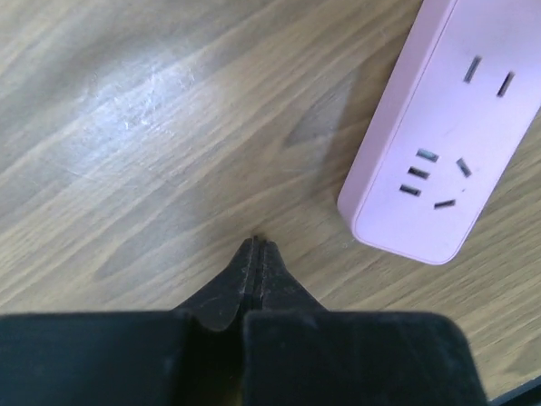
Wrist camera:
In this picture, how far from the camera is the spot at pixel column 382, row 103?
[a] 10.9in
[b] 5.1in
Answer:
b
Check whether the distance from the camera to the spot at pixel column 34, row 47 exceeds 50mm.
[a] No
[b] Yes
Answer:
b
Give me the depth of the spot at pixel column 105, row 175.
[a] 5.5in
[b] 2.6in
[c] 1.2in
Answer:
a
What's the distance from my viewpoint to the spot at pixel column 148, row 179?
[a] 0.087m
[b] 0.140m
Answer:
b
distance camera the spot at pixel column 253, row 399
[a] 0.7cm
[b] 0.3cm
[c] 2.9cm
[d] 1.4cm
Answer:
c
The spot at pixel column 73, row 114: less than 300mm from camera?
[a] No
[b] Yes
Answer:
b
